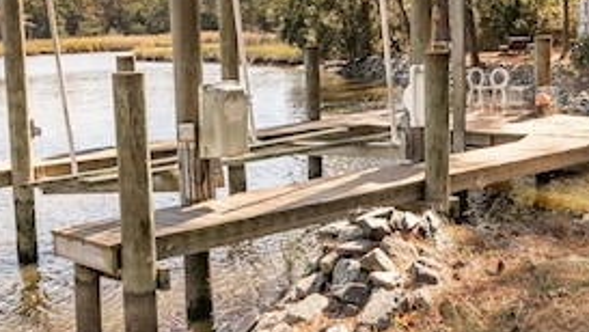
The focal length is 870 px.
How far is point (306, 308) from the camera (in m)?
5.852
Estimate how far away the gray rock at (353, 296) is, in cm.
575.0
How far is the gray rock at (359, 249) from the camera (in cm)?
650.0
